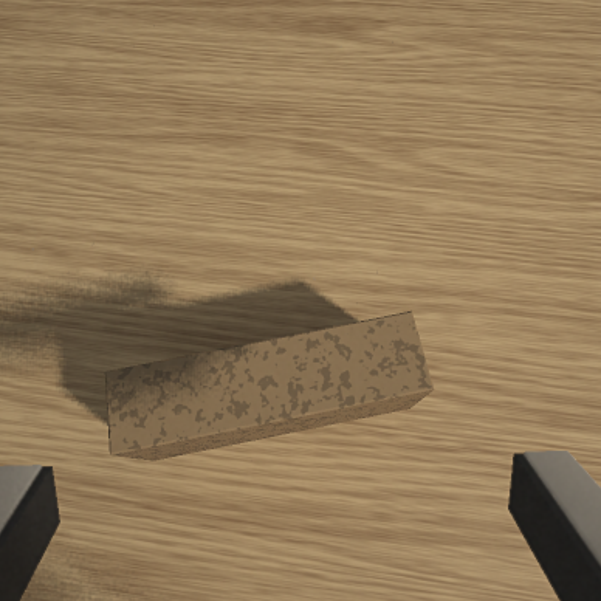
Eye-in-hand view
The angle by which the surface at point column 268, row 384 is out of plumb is 90°.
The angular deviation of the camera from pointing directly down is 17°.
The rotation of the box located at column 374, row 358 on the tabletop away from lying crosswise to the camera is 11°.
